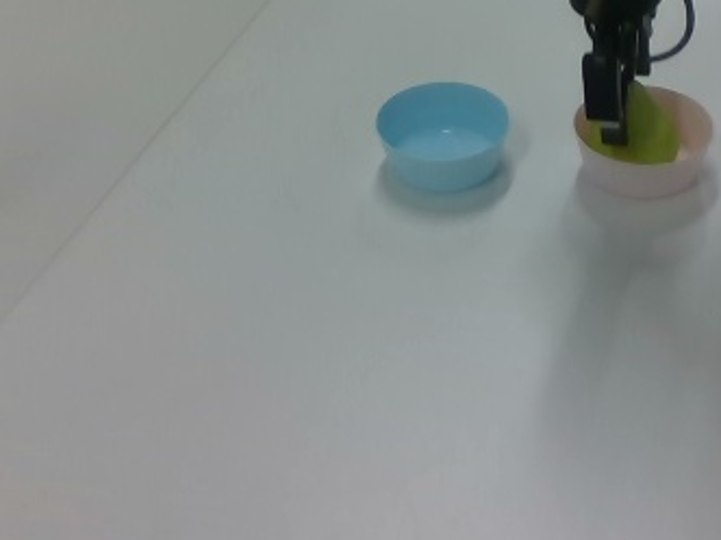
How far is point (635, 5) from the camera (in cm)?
99.6
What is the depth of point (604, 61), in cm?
99.8
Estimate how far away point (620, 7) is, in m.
0.995
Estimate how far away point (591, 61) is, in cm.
100.1
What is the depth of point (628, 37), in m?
1.035
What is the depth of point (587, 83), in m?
1.009
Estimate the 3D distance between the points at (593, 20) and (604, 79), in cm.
4.6
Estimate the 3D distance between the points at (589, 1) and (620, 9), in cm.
2.4
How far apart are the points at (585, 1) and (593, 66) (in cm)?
5.0
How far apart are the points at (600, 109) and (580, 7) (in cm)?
8.3
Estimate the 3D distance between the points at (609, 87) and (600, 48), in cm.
3.3
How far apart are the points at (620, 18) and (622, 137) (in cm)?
10.9
